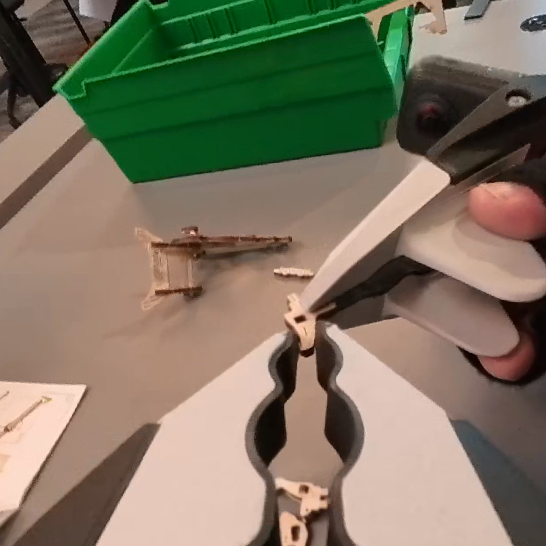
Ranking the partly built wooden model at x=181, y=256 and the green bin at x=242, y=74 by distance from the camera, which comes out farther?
The green bin.
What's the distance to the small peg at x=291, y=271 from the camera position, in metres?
0.348 m.
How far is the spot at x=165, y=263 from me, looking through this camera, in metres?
0.354 m.
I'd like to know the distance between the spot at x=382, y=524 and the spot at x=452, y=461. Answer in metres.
0.020 m.
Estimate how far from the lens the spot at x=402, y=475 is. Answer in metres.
0.075 m.
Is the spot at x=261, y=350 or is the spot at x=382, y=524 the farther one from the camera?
The spot at x=261, y=350.
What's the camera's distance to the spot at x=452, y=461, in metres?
0.077 m.
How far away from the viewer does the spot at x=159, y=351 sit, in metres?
0.334 m.
